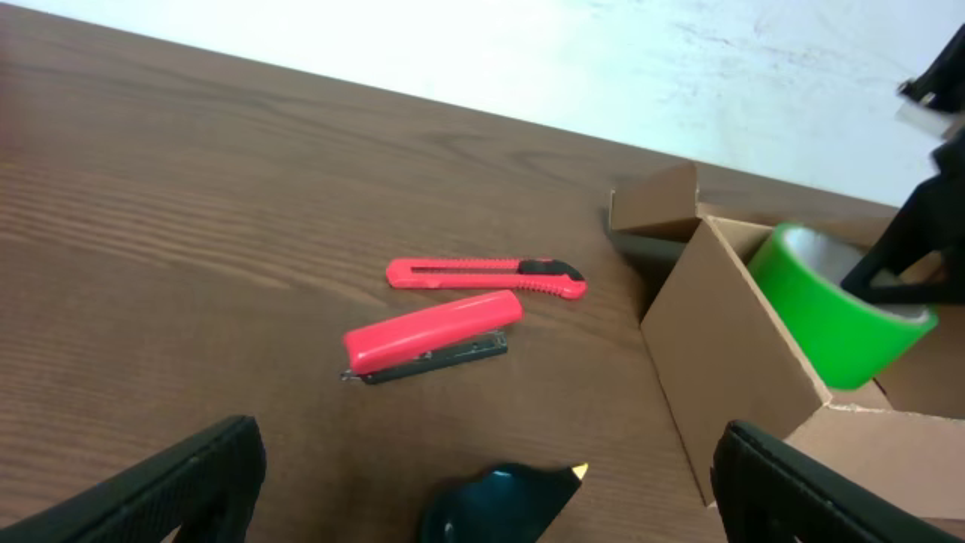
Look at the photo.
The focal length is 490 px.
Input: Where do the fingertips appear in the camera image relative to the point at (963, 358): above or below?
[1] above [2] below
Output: 2
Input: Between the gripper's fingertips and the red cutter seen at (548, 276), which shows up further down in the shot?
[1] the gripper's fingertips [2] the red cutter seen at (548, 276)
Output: 1
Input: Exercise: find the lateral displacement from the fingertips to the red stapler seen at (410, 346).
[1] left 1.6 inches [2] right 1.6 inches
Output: 1
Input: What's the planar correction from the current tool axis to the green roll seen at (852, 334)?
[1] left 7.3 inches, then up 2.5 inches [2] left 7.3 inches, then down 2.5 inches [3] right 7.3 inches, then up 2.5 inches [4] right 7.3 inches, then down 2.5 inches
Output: 4
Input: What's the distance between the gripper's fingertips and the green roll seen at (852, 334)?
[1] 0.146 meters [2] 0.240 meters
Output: 2
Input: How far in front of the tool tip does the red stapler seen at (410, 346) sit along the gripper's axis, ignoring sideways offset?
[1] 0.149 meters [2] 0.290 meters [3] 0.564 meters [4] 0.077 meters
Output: 1
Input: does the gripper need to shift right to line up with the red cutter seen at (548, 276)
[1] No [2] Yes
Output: 2
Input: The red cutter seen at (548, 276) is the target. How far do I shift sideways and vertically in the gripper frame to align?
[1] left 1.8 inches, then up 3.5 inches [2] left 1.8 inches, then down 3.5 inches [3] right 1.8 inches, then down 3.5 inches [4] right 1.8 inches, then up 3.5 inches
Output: 3
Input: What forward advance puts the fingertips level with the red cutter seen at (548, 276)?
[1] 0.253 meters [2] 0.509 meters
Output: 1
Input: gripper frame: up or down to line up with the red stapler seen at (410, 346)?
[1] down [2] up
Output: 1
